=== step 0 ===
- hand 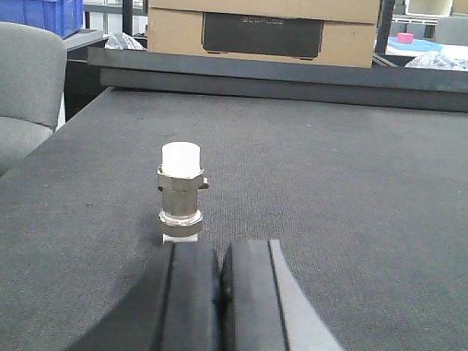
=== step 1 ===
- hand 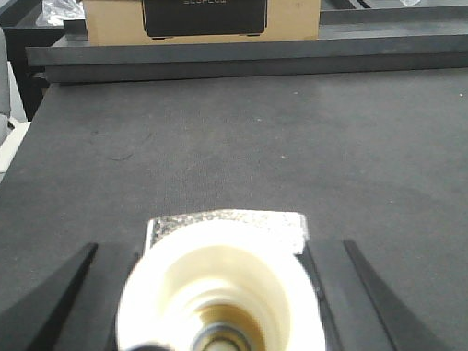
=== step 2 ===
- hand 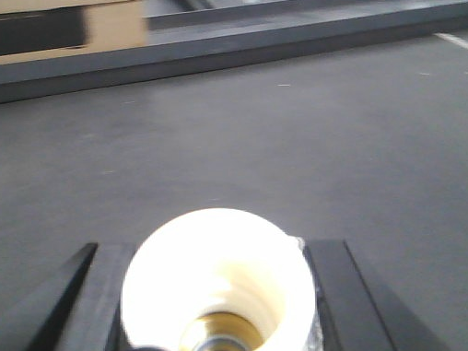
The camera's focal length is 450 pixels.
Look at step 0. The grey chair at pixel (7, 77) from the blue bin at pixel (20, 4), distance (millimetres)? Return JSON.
{"estimate_mm": 447}
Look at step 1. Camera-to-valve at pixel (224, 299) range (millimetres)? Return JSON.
{"estimate_mm": 112}
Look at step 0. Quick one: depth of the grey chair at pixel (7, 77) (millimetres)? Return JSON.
{"estimate_mm": 1065}
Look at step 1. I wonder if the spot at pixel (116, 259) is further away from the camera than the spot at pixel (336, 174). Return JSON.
{"estimate": false}
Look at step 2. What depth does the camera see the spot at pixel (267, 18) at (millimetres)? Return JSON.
{"estimate_mm": 1176}
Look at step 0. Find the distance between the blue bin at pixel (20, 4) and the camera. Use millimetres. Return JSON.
{"estimate_mm": 1372}
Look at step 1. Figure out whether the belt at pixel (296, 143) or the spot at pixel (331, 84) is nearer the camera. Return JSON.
{"estimate": "belt at pixel (296, 143)"}
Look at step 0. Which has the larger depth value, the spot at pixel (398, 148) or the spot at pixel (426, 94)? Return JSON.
{"estimate": "spot at pixel (426, 94)"}
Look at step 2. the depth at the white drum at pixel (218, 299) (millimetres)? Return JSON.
{"estimate_mm": 135}
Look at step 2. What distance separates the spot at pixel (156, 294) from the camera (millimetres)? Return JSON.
{"estimate_mm": 113}
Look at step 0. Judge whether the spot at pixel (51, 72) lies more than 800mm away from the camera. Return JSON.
{"estimate": true}
